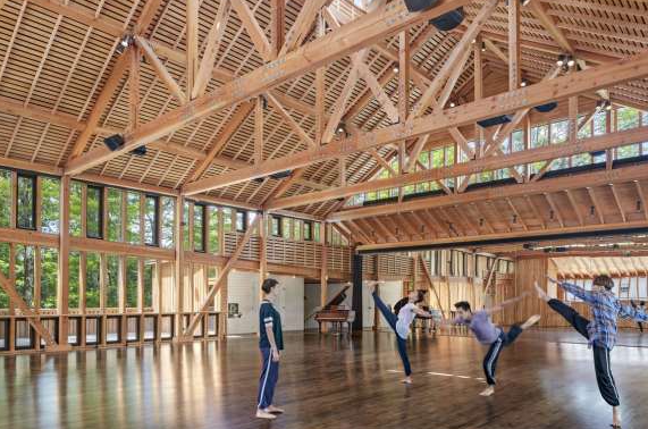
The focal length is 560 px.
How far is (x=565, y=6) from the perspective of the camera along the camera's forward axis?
9960 mm

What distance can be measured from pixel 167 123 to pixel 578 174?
11098 millimetres

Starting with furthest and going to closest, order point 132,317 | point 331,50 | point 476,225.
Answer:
1. point 476,225
2. point 132,317
3. point 331,50

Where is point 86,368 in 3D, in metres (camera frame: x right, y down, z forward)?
(-4.40, 2.85, 10.46)

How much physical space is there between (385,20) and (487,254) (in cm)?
2601

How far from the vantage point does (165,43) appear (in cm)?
1293

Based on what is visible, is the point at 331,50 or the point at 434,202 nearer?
the point at 331,50

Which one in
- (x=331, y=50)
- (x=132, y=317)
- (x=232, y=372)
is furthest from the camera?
(x=132, y=317)

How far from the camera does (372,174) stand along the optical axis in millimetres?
21405

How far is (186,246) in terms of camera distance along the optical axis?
17791 mm

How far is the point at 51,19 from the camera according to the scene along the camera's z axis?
11.3 metres

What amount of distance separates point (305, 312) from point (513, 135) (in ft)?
36.5

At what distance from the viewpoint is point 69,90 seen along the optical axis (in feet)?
42.6

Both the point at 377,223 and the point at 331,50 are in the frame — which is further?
the point at 377,223

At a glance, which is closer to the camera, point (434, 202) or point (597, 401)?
point (597, 401)

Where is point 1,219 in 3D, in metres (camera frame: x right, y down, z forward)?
(-7.88, 0.12, 13.70)

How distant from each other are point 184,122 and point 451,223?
12334 mm

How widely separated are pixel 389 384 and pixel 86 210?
33.9 feet

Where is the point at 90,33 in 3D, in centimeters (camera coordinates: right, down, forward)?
(-499, -386, 1193)

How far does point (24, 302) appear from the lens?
13.3m

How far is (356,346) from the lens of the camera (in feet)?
51.3

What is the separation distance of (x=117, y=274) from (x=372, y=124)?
954 cm

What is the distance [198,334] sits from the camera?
59.3 feet
